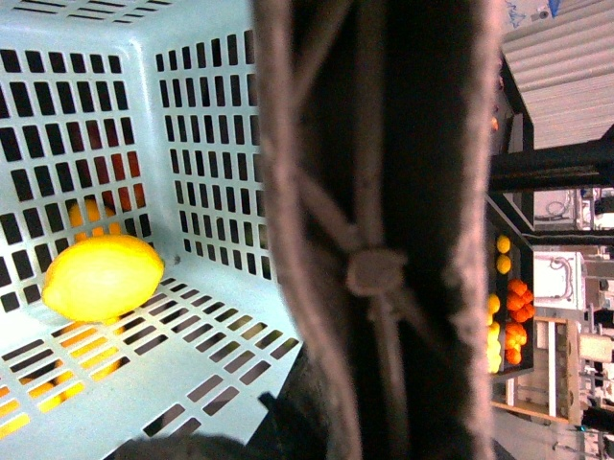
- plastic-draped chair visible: No.
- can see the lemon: Yes.
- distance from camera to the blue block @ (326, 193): Not in frame.
